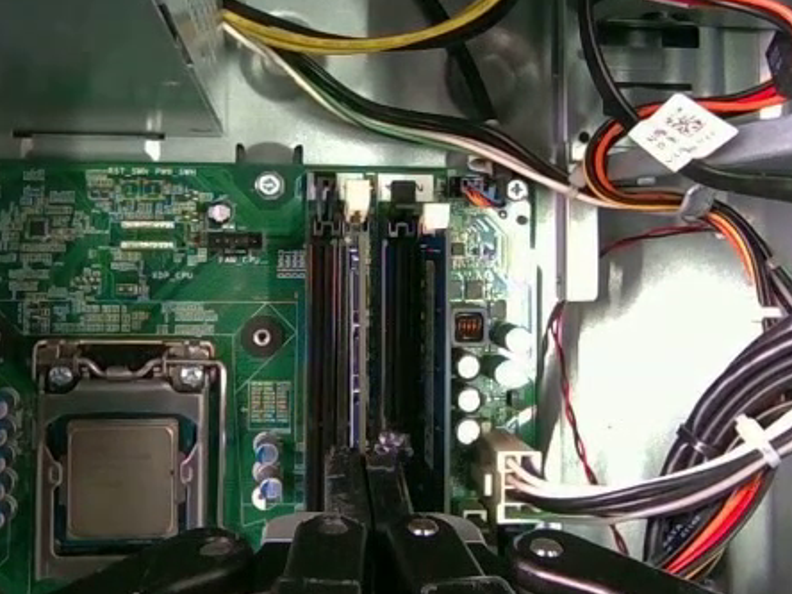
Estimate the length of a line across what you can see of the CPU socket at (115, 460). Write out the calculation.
True span ~ 5.0 cm
Endpoints: (38, 460), (222, 460)
Span in pixels = 222 - 38 = 184 px
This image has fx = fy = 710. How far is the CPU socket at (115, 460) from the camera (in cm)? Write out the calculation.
Distance = focal length * true span / span in pixels = 710 * 5.0 / 184 = 19.3 cm
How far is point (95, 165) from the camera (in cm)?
20.3
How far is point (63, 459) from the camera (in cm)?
19.3
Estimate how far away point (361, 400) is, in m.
0.19
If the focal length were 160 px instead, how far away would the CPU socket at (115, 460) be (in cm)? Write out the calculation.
Distance = focal length * true span / span in pixels = 160 * 5.0 / 184 = 4.3 cm
